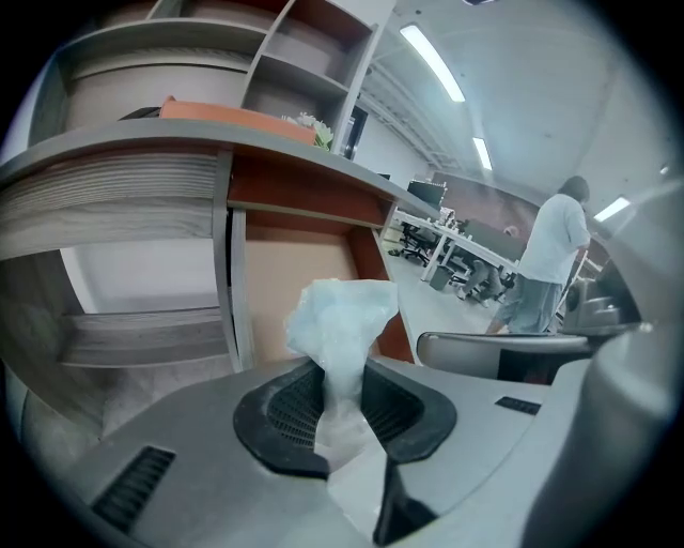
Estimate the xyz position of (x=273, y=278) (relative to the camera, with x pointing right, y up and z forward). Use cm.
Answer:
(-8.6, -0.7, 19.3)

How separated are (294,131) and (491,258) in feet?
7.18

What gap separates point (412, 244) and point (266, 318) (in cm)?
356.3

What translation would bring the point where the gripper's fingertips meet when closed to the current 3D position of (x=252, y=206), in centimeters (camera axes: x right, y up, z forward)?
(-9.4, 11.8, 2.7)

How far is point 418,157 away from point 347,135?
2.43 m

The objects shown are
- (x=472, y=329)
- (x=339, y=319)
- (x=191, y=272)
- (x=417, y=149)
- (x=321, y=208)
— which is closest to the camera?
(x=339, y=319)

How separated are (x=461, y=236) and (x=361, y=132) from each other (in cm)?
294.5

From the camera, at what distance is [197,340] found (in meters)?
0.34

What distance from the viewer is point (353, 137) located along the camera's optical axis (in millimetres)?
2793

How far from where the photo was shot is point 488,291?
6.556ft

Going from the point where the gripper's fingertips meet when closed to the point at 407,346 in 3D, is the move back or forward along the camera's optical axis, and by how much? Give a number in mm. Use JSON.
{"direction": "forward", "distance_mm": 94}

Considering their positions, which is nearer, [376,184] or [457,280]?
[376,184]

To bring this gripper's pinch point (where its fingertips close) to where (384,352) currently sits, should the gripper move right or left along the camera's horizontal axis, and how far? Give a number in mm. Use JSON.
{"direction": "right", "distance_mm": 60}

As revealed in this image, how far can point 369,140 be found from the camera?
295.1 centimetres

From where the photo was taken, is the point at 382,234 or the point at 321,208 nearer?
the point at 321,208

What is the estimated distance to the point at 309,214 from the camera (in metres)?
0.18

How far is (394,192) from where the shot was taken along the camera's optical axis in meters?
0.16

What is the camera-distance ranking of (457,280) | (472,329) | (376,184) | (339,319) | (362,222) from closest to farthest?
1. (339,319)
2. (376,184)
3. (362,222)
4. (472,329)
5. (457,280)

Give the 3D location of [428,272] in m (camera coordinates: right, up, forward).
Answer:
(1.225, 0.010, 2.116)

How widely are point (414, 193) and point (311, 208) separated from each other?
2.68 m

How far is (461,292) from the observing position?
6.760 ft

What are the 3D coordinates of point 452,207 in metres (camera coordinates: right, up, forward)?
(3.301, 1.965, 4.027)

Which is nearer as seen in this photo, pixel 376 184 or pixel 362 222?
pixel 376 184

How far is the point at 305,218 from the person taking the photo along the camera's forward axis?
225mm

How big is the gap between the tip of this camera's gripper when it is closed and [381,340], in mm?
154

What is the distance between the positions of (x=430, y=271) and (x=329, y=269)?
2.35m

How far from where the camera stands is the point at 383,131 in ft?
9.66
